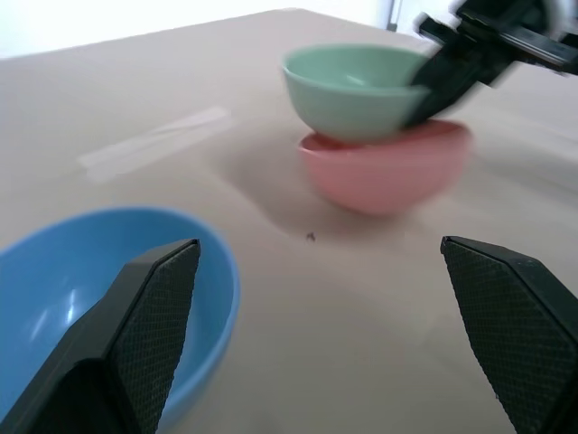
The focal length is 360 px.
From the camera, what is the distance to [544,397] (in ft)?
0.208

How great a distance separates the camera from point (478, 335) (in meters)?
0.084

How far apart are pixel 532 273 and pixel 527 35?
0.735ft

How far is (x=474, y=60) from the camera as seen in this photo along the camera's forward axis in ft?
0.796

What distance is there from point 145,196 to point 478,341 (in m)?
0.289

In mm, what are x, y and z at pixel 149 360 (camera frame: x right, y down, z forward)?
(-27, 27, 68)

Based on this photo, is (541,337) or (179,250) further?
(179,250)

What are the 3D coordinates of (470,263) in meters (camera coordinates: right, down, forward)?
(0.045, 0.011, 0.088)

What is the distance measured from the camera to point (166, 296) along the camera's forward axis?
0.252 ft

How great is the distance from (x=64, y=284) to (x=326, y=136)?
21.6 centimetres

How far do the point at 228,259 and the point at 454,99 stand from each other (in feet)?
0.644

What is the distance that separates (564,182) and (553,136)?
3.91 inches

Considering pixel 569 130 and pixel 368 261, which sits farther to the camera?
pixel 569 130

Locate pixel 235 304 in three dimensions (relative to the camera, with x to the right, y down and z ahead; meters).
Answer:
(-0.025, 0.040, 0.164)

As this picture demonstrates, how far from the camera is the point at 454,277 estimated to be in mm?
96

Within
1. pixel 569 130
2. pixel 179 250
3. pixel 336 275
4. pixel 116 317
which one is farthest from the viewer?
pixel 569 130

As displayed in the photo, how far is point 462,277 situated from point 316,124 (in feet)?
0.694

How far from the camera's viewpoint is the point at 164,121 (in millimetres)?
420

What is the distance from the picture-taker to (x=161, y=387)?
0.072 metres

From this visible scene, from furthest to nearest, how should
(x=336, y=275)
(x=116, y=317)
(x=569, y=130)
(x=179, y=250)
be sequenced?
(x=569, y=130) > (x=336, y=275) > (x=179, y=250) > (x=116, y=317)

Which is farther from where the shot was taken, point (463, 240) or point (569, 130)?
point (569, 130)

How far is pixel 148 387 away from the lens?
0.067 meters

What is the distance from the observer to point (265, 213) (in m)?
0.295
